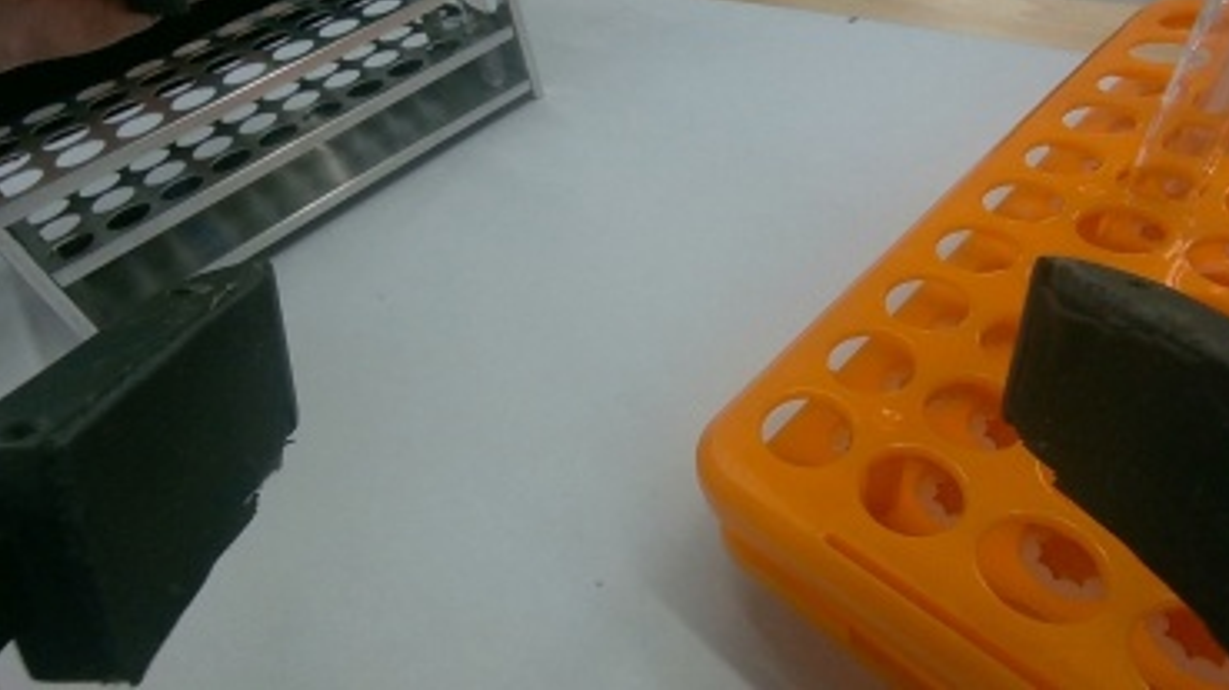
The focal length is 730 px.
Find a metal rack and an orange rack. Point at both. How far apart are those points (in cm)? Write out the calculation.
Metal rack: at (141, 181), depth ≈ 31.2 cm
Orange rack: at (894, 511), depth ≈ 13.4 cm
Gap across the image ≈ 26.7 cm
Depth gap = 31.2 − 13.4 = 17.8 cm
Straight-line distance = √(gap across the image² + depth gap²) = √(26.7² + 17.8²) = 32.1 cm
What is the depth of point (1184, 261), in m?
0.157
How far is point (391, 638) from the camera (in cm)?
18.3
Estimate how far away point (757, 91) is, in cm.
35.1
